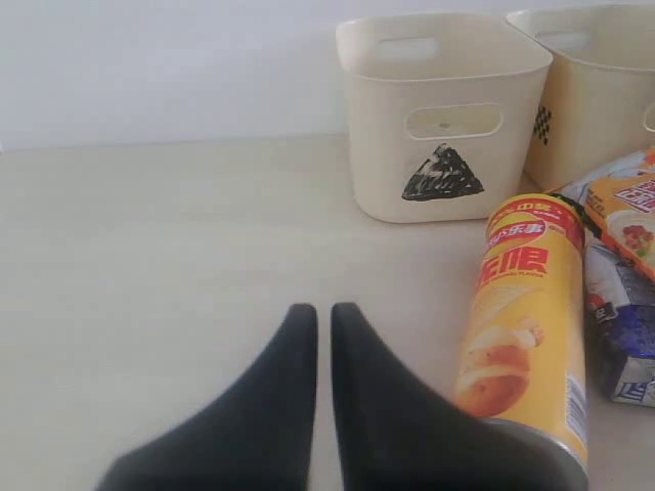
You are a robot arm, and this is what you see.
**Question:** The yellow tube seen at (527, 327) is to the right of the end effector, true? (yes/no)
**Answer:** yes

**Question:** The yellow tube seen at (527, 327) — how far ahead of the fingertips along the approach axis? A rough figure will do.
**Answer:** Approx. 129 mm.

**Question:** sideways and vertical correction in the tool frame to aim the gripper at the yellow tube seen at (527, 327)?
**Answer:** 104 mm to the right, 73 mm down.

